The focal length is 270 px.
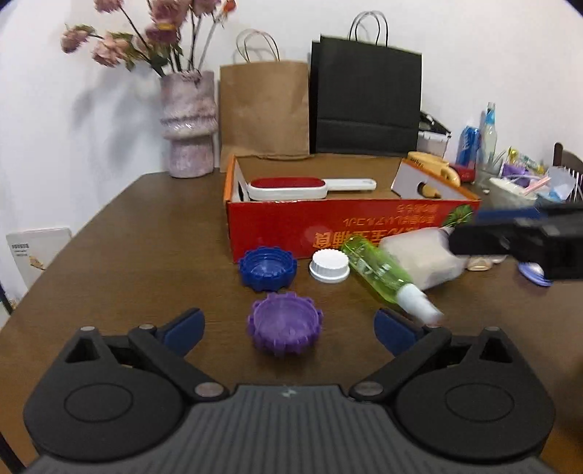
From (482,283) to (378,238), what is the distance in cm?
14.1

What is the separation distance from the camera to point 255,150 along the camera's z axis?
587 mm

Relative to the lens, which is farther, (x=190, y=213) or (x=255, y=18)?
(x=255, y=18)

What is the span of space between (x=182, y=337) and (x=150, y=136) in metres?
0.66

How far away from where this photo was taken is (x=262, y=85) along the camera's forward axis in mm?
530

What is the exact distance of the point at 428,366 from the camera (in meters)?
0.07

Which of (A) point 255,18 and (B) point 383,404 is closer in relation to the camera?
(B) point 383,404

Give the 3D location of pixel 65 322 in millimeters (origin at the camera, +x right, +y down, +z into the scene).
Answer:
(-221, 77, 190)

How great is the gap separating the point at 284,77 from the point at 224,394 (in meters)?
0.62

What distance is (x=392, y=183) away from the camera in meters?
0.51

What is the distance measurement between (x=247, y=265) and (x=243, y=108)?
0.45 m

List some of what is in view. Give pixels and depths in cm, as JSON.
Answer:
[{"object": "red box", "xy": [328, 233], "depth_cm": 28.3}, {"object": "lint brush", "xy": [287, 189], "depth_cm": 42.5}, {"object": "purple cap", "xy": [284, 325], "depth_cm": 14.7}, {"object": "worktop", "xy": [127, 255], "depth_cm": 29.2}]

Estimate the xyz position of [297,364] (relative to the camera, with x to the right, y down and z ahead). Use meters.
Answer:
(0.005, 0.087, 0.183)

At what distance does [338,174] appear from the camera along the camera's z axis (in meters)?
0.48

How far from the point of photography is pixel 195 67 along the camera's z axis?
0.53m

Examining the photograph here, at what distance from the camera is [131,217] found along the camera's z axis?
38.6cm

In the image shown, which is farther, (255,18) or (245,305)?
(255,18)

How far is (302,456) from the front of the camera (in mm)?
39
